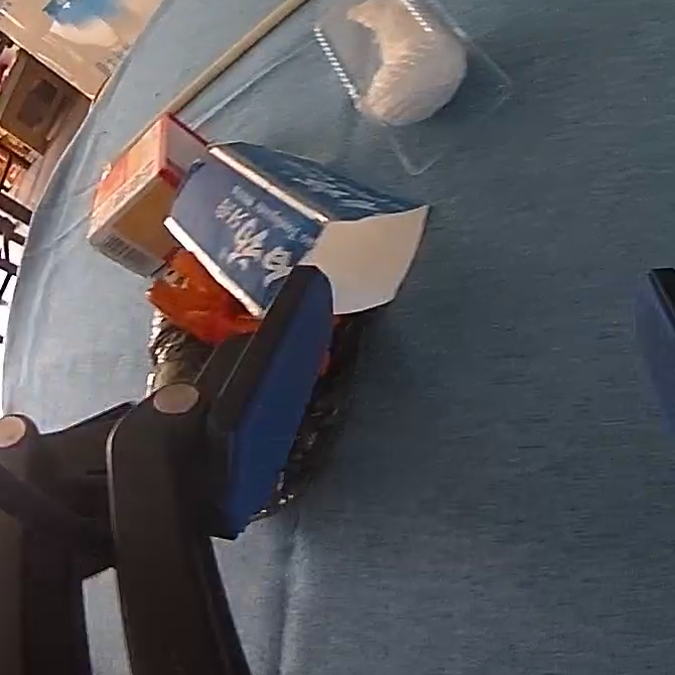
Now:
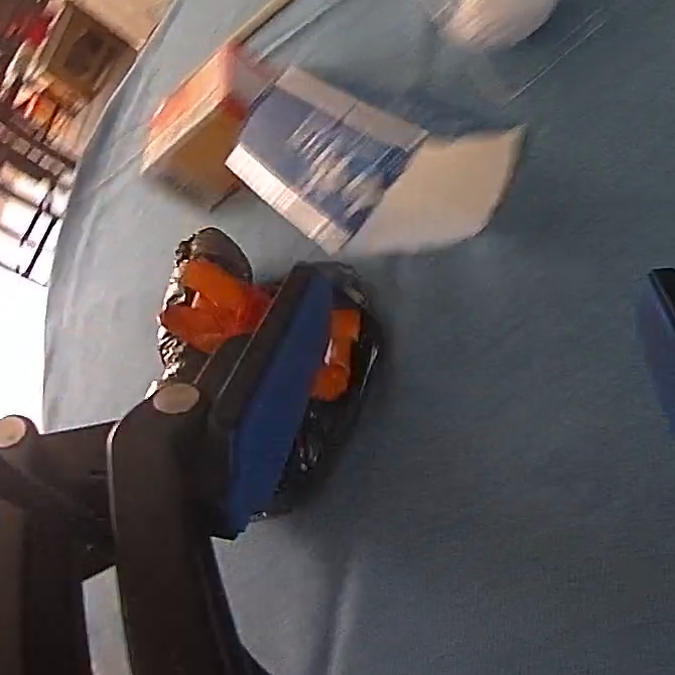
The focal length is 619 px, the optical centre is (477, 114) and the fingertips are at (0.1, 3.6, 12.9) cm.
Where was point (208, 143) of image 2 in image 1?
[145, 214]
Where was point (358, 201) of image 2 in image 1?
[275, 271]
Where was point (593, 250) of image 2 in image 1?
[506, 311]
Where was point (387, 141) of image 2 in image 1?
[306, 213]
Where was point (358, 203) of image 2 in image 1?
[274, 275]
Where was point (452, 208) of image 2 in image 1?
[368, 276]
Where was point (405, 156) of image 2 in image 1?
[319, 229]
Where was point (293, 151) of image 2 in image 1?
[220, 220]
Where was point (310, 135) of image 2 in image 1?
[237, 205]
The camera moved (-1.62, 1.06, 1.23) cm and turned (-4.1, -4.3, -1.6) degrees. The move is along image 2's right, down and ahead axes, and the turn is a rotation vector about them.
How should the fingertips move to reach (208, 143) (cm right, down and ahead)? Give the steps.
Same point in image 1: (145, 214)
Lens distortion: too large to triangulate
Depth by eye ≈ 31.0 cm
Right of the camera ≈ -14.4 cm
Down from the camera ≈ 1.5 cm
From the fingertips = (right, down, depth) - fingertips = (-14.4, 1.5, 31.0) - (0.1, 3.6, 12.9) = (-14.5, -2.1, 18.1) cm
Between the fingers? no
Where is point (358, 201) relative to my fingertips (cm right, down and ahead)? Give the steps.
Same point in image 1: (275, 271)
Lens distortion: too large to triangulate
Depth by eye ≈ 19.0 cm
Right of the camera = (x - centre x) × depth / focal length = (358 - 477) × 19.0 / 619 = -3.7 cm
Down from the camera = (y - centre y) × depth / focal length = (201 - 114) × 19.0 / 619 = 2.7 cm
From the fingertips = (right, down, depth) - fingertips = (-3.7, 2.7, 19.0) - (0.1, 3.6, 12.9) = (-3.8, -0.9, 6.1) cm
Between the fingers? no
